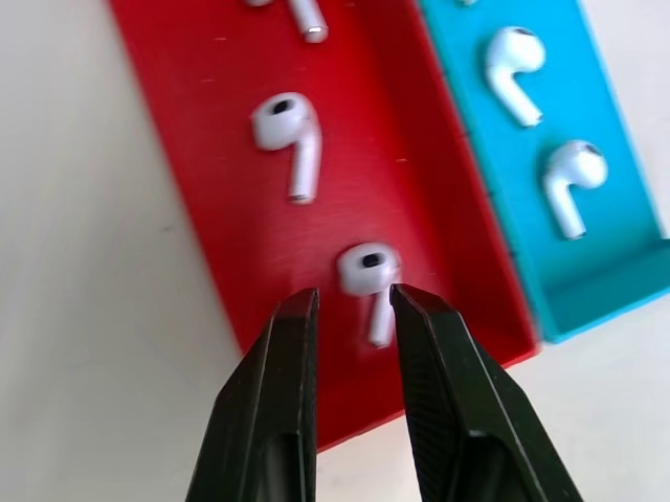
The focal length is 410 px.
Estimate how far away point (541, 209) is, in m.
0.156
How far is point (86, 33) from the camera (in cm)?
13.0
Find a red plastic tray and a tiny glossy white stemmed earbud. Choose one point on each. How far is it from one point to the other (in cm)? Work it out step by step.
Red plastic tray: at (401, 185), depth ≈ 14.6 cm
Tiny glossy white stemmed earbud: at (578, 162), depth ≈ 15.1 cm
Offset in the image plane ≈ 6.7 cm
Depth offset = 15.1 − 14.6 = 0.5 cm
Total distance = √(offset in the image plane² + depth offset²) = √(6.7² + 0.5²) = 6.7 cm
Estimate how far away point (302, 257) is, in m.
0.138
